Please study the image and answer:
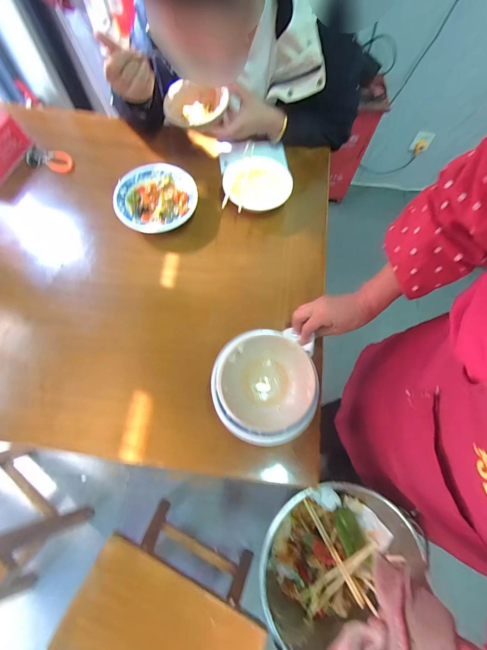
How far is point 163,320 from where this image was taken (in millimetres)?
582

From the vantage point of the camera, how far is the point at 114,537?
28.58 inches

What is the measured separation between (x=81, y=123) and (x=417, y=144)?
60.05 inches

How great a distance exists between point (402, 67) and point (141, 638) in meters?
2.00

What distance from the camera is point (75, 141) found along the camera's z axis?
28.39 inches

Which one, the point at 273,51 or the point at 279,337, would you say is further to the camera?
the point at 273,51

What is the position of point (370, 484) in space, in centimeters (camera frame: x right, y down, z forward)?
(26.1, 32.9, 62.3)

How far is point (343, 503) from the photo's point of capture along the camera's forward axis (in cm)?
59.7

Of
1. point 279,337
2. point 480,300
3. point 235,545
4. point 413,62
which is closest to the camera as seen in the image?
point 480,300

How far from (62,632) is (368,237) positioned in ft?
6.04

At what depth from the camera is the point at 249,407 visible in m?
0.45

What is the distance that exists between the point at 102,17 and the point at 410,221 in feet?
4.24

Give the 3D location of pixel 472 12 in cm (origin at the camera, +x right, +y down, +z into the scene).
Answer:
(82.6, -112.7, 109.1)

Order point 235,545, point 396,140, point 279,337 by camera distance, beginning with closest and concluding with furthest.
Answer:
point 279,337
point 235,545
point 396,140

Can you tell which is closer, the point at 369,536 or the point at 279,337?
the point at 279,337

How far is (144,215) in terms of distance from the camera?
0.62m

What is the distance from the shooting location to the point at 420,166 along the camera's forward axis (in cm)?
157.4

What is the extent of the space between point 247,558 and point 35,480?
79.4 centimetres

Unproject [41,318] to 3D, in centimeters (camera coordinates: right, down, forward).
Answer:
(-38.4, -1.2, 57.4)

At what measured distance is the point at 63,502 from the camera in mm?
1070

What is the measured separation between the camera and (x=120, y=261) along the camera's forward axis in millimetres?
619

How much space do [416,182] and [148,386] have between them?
177.7 centimetres

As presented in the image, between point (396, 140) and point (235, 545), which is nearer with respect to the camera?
point (235, 545)
